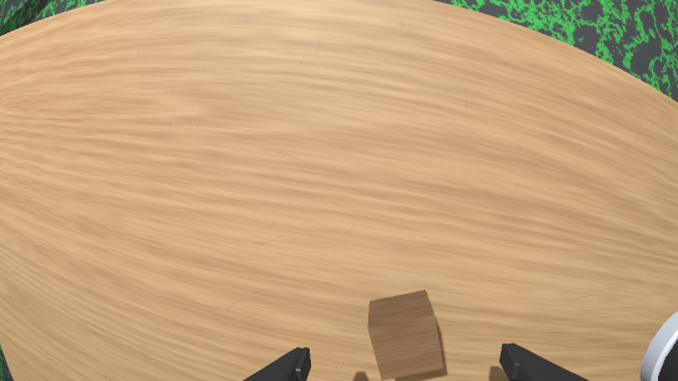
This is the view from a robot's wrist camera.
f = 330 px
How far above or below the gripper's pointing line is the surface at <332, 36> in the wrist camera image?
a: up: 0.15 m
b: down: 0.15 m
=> a
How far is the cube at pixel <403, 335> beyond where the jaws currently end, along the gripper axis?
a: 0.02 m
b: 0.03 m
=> b
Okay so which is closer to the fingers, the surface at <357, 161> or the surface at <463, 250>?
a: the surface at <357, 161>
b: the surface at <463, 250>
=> b
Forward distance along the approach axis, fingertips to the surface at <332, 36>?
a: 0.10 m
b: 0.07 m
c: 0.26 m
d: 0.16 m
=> b
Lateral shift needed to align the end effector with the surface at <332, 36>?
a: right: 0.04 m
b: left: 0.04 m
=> b
